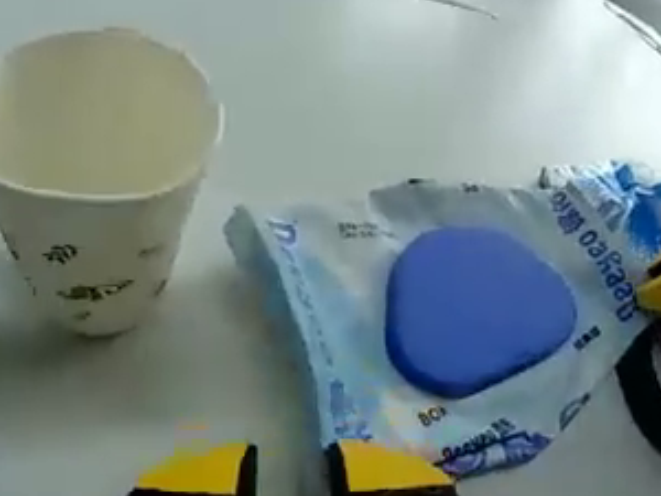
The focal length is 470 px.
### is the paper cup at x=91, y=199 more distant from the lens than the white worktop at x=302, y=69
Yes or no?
no

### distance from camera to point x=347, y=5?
37 centimetres

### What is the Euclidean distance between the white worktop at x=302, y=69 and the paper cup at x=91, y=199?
23 centimetres

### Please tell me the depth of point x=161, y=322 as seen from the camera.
16 centimetres

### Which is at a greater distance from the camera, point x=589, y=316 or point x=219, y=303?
point x=589, y=316

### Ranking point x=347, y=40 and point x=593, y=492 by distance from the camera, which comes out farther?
point x=347, y=40

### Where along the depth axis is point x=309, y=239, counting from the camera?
19 centimetres

